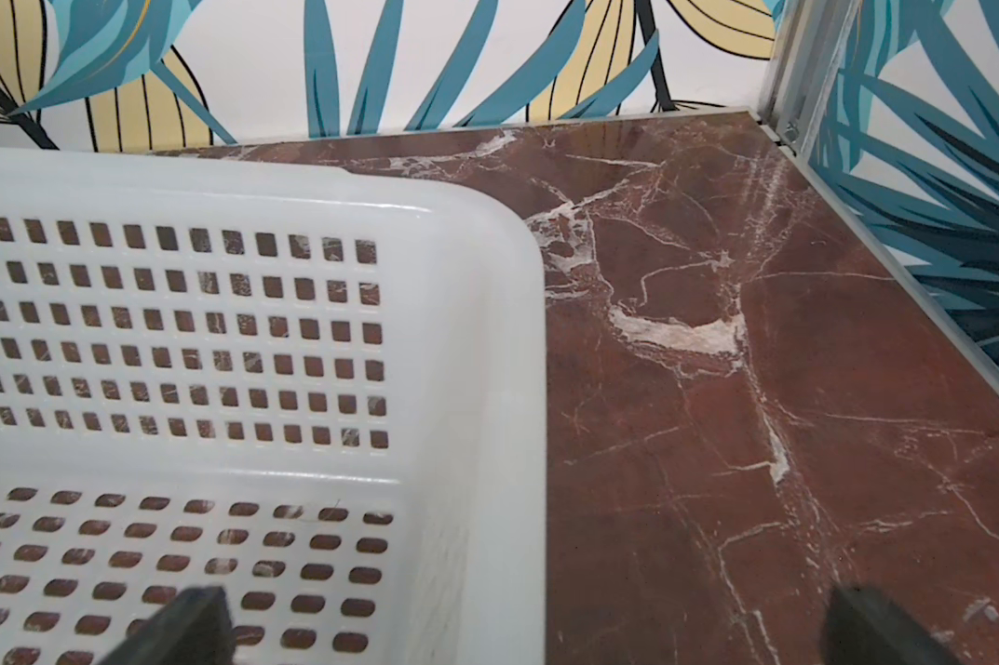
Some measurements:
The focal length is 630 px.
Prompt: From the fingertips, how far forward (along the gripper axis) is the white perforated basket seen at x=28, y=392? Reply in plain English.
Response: About 10.7 centimetres, forward only.

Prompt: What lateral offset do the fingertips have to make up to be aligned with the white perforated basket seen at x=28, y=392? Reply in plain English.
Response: Around 16.9 centimetres to the left.

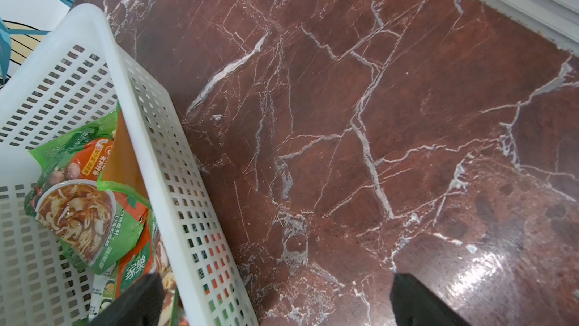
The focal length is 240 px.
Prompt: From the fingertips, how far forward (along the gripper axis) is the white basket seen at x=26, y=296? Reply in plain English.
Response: About 10.1 centimetres, forward only.

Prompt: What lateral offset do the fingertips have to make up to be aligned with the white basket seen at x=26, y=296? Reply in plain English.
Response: Around 26.6 centimetres to the left.

